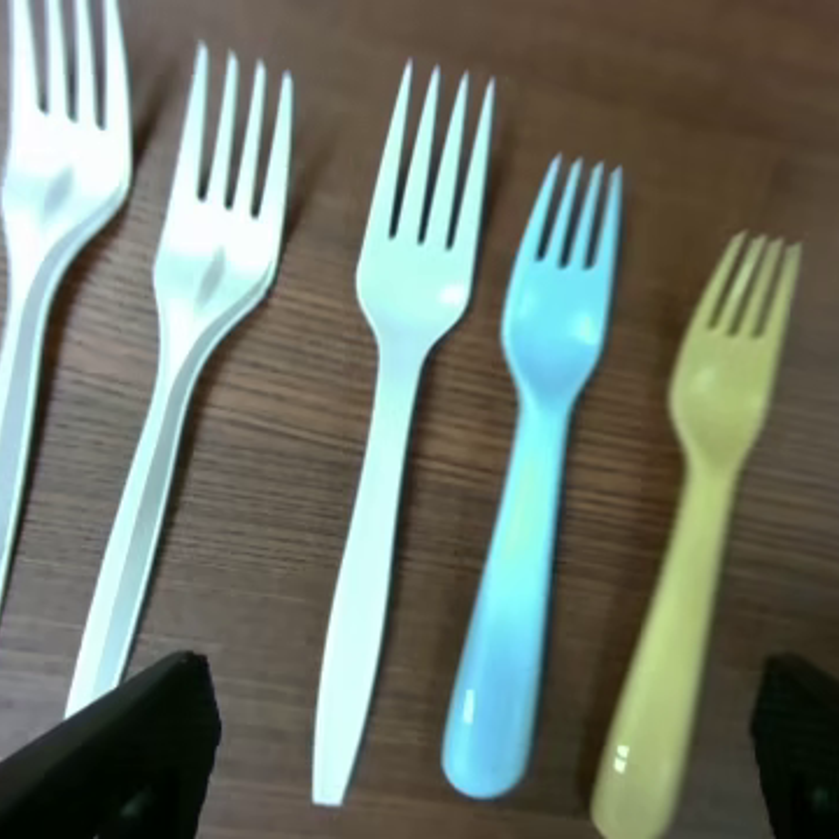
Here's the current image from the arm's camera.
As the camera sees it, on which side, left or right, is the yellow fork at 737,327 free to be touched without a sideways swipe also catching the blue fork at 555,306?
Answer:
right
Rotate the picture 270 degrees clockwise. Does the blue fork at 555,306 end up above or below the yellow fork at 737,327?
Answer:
below
